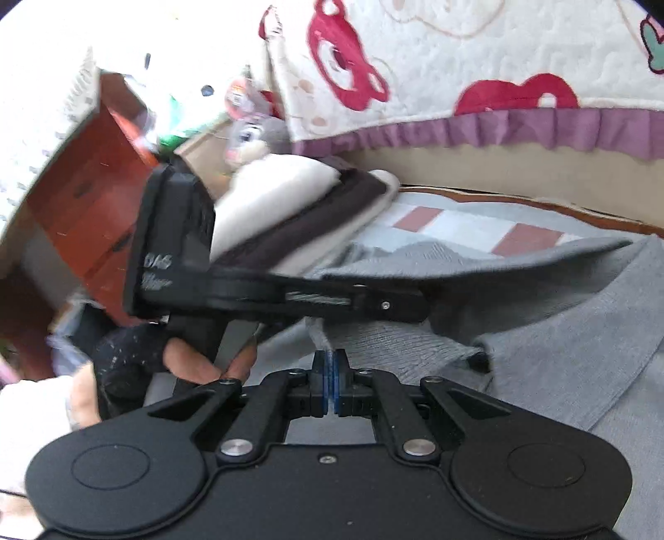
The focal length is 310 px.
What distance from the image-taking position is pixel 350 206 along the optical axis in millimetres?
502

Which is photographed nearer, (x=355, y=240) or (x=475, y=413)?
(x=475, y=413)

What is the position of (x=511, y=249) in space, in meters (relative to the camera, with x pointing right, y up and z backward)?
(0.200, 0.039, -0.296)

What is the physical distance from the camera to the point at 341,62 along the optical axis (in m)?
0.457

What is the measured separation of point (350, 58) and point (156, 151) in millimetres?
648

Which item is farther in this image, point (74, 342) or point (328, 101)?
point (74, 342)

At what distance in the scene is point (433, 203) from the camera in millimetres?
467

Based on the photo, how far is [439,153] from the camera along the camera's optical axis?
0.440 m

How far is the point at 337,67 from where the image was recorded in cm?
47.9

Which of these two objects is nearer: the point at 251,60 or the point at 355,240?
the point at 355,240

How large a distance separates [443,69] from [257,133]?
0.560m

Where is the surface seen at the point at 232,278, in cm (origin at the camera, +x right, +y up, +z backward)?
(-4.6, 0.3, -14.4)

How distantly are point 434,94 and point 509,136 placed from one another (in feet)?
0.411

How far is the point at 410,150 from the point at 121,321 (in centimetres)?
79.5

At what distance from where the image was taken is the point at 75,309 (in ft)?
2.530

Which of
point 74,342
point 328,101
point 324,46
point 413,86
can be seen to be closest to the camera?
point 413,86

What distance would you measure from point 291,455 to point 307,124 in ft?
2.335

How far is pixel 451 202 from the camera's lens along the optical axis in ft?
1.446

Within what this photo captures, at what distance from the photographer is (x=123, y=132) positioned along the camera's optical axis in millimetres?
545

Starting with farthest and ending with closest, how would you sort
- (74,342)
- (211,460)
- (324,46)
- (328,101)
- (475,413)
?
(74,342), (328,101), (324,46), (475,413), (211,460)

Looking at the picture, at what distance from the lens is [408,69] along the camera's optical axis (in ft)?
1.156

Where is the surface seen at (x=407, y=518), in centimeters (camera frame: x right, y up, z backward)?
(1.3, -3.7, -3.8)
